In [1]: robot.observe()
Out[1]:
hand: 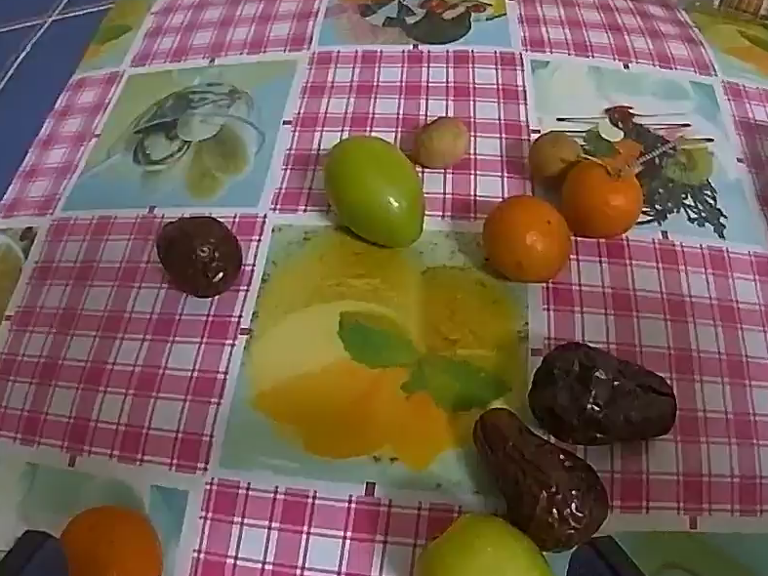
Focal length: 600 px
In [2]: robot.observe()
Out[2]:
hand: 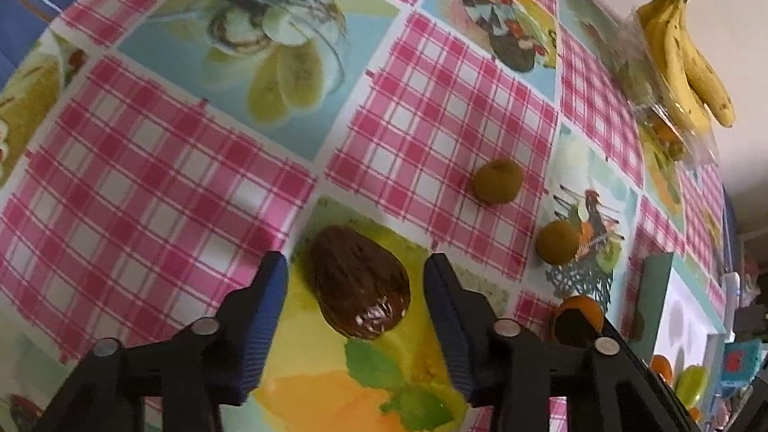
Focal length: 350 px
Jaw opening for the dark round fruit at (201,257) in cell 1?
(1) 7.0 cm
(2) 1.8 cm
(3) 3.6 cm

3

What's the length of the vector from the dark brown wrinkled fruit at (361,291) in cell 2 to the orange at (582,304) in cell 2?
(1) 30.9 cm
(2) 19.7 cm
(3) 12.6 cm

3

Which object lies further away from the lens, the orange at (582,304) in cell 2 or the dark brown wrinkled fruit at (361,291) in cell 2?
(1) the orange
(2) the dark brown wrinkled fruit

1

